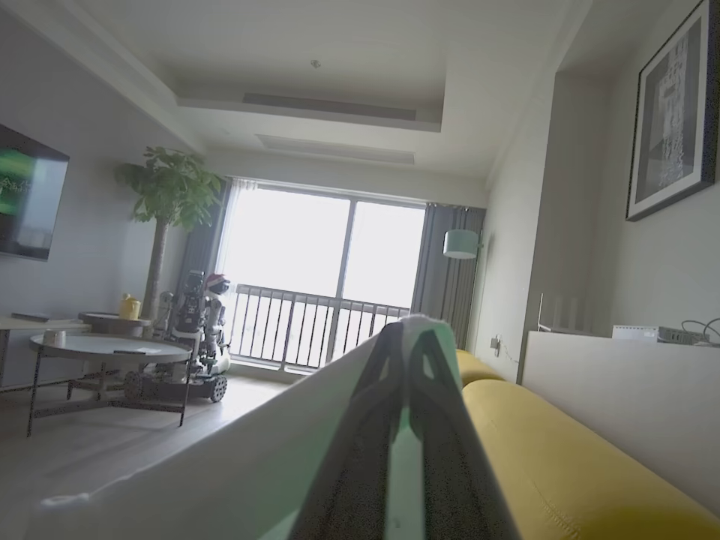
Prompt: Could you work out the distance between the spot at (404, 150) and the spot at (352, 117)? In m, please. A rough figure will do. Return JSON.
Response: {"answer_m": 0.6}

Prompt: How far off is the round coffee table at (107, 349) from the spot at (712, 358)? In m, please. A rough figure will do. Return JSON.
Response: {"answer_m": 2.5}

